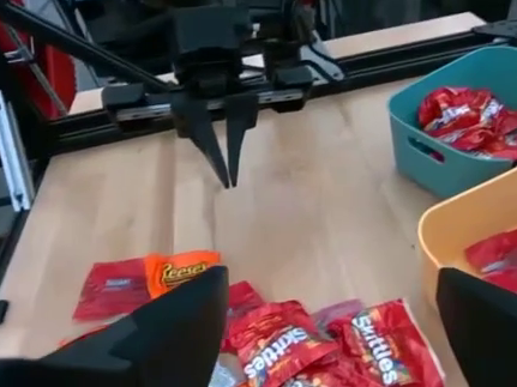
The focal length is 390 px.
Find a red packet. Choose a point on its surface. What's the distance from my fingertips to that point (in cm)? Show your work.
Where the fingertips would meet: at (335, 278), depth ≈ 10.9 cm
Red packet: at (113, 292), depth ≈ 37.1 cm
Ahead = object depth − fingertip depth = 37.1 − 10.9 = 26.2 cm
Right of the fingertips ≈ -18.6 cm
Down from the fingertips ≈ 5.9 cm
Straight-line distance = √(ahead² + right² + down²) = √(26.2² + (-18.6)² + 5.9²) = 32.7 cm
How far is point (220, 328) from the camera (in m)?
0.098
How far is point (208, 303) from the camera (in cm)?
8.7
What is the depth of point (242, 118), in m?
0.343
